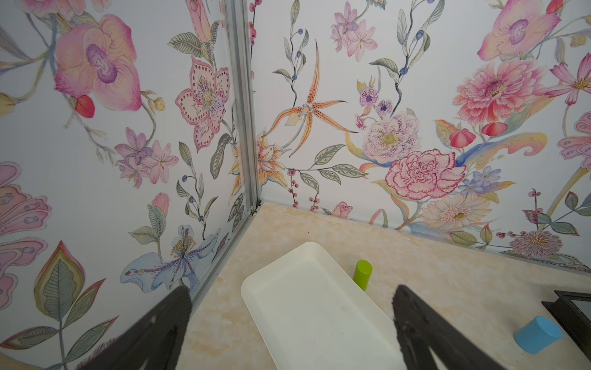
Q1. Tell me if the fingertips are on the left or right side of the white tray at <323, 326> as seen in the image.
A1. left

Q2. Would a leftward move of the gripper carry it toward the small green cylinder?
A2. Nope.

Q3. Up or down: where is the white tray at <323, 326> in the image relative to the small green cylinder?
A3. down

Q4. Would a 22 centimetres advance of the gripper push its fingertips past the spot where they're even with the white tray at <323, 326>?
A4. Yep.

